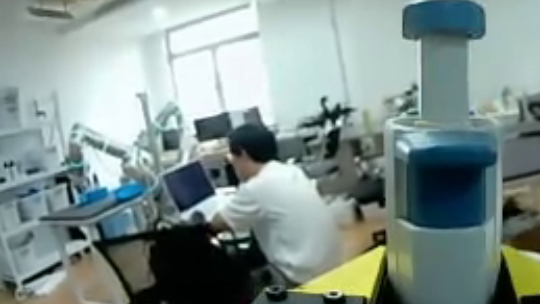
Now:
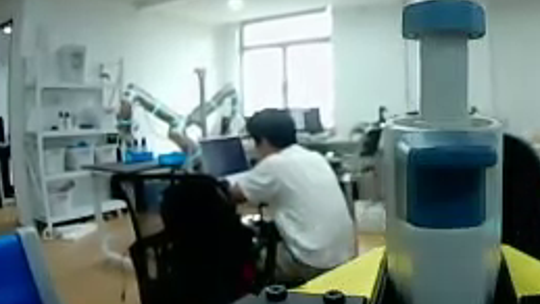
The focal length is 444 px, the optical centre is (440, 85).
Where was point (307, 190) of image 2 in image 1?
[291, 209]
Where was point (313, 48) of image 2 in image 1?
[242, 46]
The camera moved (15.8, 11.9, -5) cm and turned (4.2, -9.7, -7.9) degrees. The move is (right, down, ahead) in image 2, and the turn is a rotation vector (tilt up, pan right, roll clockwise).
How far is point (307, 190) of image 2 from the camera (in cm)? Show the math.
Same point in image 1: (291, 209)
Lens distortion: too large to triangulate
Estimated depth ≈ 184.9 cm
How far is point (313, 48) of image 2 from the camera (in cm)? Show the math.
Same point in image 1: (242, 46)
Lens distortion: too large to triangulate
Estimated depth ≈ 580.7 cm
